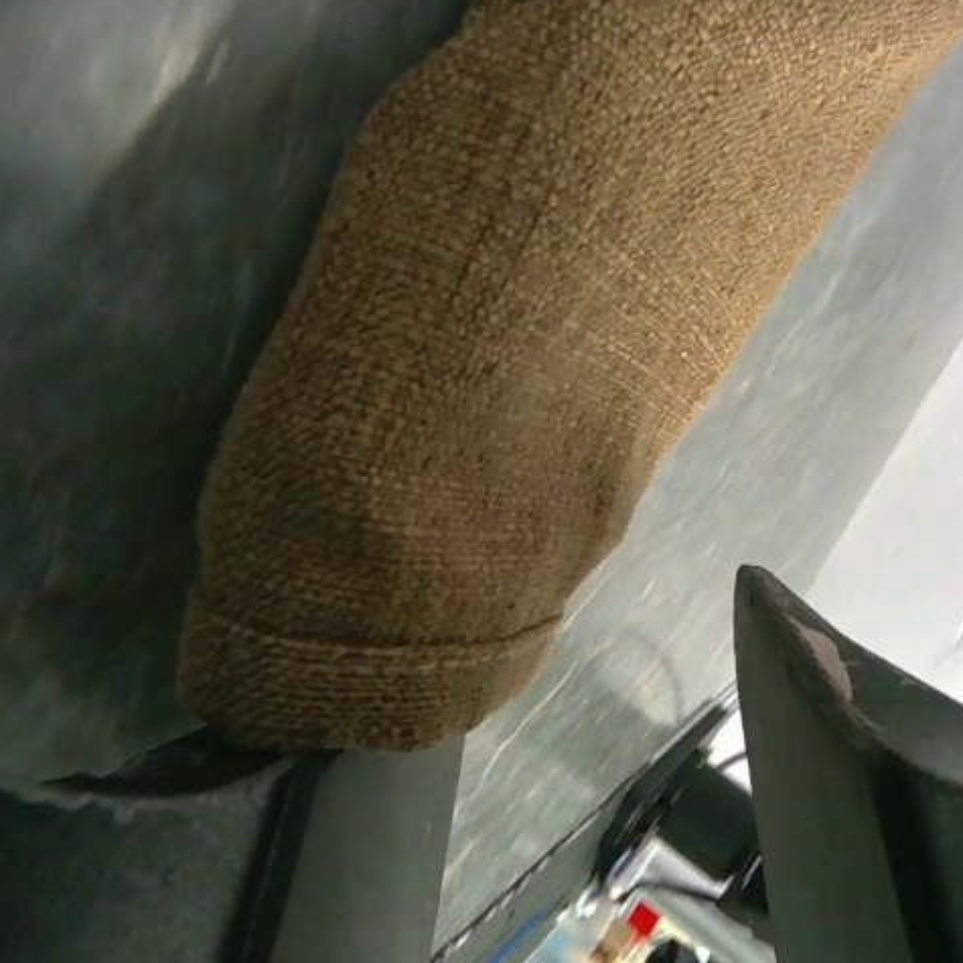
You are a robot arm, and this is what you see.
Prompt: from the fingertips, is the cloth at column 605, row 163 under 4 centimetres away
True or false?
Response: False

